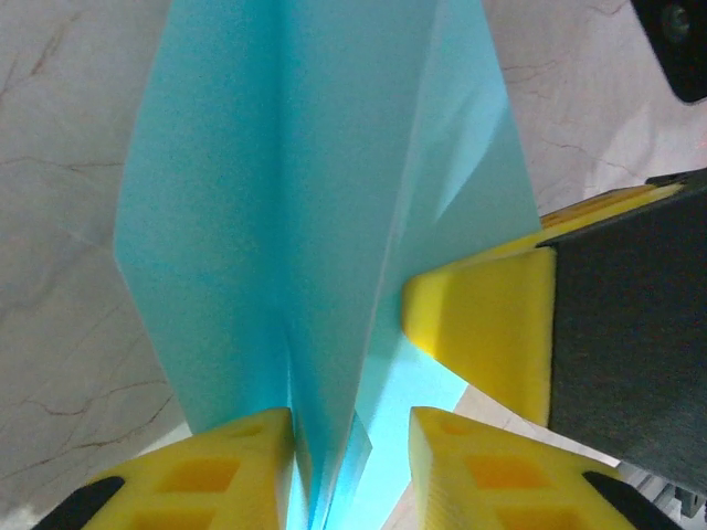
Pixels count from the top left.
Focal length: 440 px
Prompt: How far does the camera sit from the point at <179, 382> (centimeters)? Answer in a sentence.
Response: In this image, the depth of the point at <179, 382> is roughly 9.8 cm.

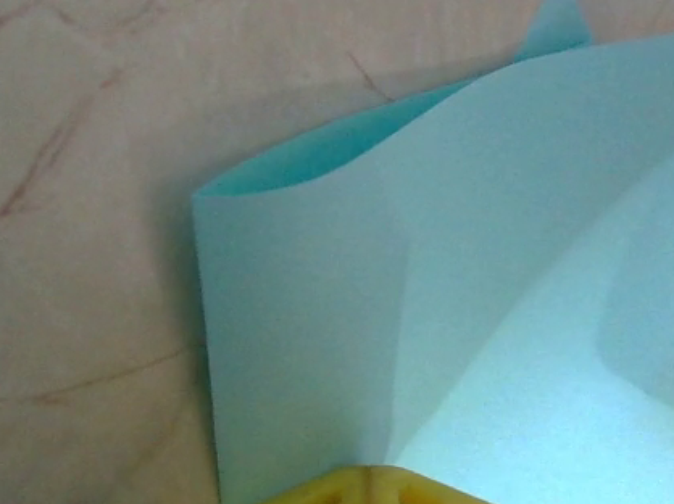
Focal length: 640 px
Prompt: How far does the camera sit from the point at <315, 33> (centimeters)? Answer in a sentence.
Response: In this image, the depth of the point at <315, 33> is roughly 6.2 cm.

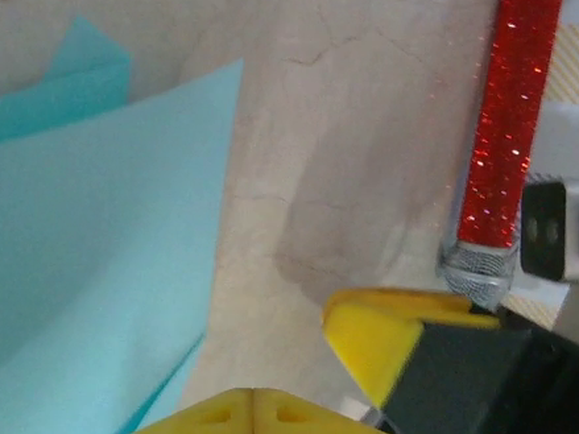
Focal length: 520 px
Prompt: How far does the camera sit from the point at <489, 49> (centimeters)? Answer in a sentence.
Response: In this image, the depth of the point at <489, 49> is roughly 39.4 cm.

